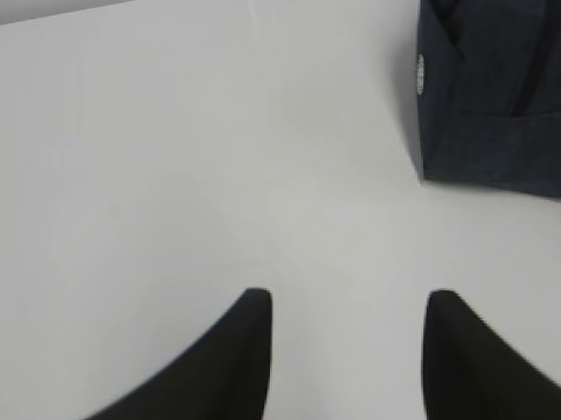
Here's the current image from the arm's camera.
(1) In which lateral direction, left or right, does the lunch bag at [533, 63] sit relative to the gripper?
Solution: Right.
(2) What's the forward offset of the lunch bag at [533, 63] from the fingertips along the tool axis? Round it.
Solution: 27 centimeters.
